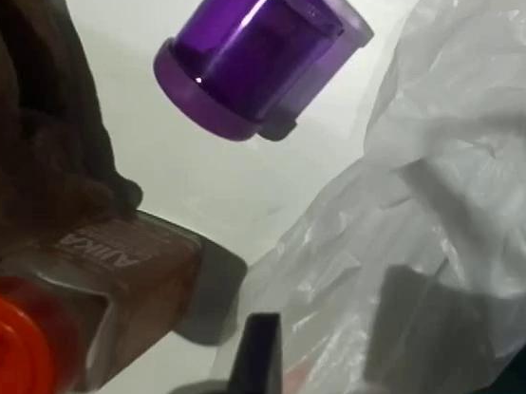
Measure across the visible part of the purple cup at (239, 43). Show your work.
Physical span: about 4.1 cm
Opposite edges: (198, 7), (289, 88)
Apparent span = sqrt((289 - 198)^2 + (88 - 7)^2) = 122 px
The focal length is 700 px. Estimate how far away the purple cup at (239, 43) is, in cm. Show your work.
Distance = focal length * physical span / apparent span = 700 * 4.1 / 122 = 23.5 cm
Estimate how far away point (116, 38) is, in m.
0.287
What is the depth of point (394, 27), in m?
0.262
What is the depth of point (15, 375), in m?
0.203
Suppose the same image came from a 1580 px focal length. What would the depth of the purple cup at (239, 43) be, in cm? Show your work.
Distance = focal length * physical span / apparent span = 1580 * 4.1 / 122 = 53.1 cm
